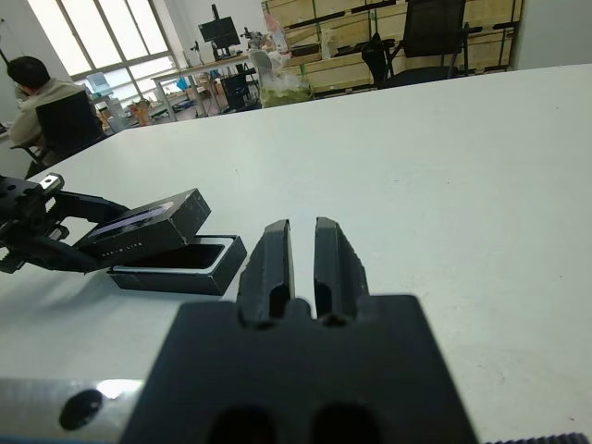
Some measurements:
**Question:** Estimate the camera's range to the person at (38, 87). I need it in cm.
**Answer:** 169.6 centimetres

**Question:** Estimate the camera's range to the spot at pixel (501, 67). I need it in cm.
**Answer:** 211.8 centimetres

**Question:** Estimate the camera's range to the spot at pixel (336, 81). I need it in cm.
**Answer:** 244.2 centimetres

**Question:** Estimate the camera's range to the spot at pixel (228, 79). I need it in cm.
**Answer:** 353.0 centimetres

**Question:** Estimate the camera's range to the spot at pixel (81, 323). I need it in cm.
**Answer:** 21.2 centimetres

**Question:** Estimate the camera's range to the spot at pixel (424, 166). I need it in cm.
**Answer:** 30.5 centimetres

